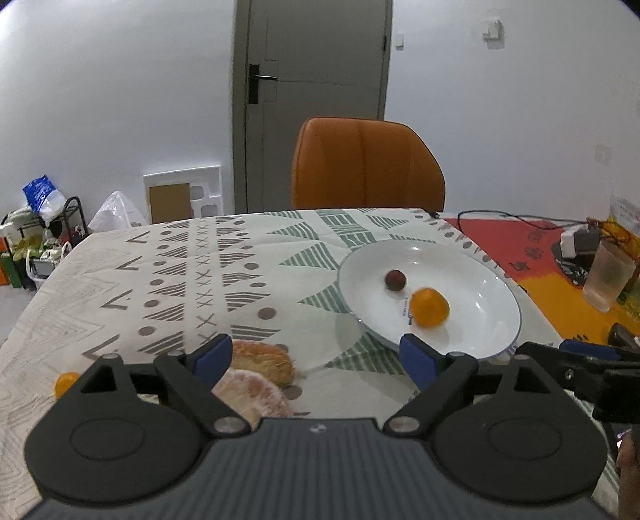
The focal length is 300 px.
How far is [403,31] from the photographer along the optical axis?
1.228 m

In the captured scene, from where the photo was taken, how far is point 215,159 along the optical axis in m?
1.541

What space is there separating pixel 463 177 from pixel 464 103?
33.2 cm

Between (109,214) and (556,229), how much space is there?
6.223 ft

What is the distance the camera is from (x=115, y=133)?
1271 millimetres

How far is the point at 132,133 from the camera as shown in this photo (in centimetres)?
130.7

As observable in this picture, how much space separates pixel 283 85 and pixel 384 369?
161.2cm

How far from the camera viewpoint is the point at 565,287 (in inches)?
15.54

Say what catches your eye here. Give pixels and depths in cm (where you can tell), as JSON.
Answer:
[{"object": "plastic cup", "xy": [608, 277]}, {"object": "small orange fruit", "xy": [66, 382]}, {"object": "orange chair", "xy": [366, 167], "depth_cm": 82.0}, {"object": "white plate", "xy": [480, 275], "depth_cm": 34.0}, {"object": "small dark red fruit", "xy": [395, 279], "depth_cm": 34.2}]

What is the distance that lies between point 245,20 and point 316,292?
1616mm

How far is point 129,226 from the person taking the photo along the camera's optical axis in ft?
4.333

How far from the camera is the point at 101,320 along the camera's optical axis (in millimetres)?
268

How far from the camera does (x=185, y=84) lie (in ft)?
4.142

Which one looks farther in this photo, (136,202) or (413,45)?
(136,202)

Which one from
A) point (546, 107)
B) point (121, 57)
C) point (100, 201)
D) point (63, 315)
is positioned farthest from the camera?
point (100, 201)

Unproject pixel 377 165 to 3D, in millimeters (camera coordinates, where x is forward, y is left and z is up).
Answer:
(822, -175, 297)

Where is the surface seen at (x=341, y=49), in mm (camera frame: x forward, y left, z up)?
(1364, -133, 1240)

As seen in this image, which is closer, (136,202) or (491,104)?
(491,104)
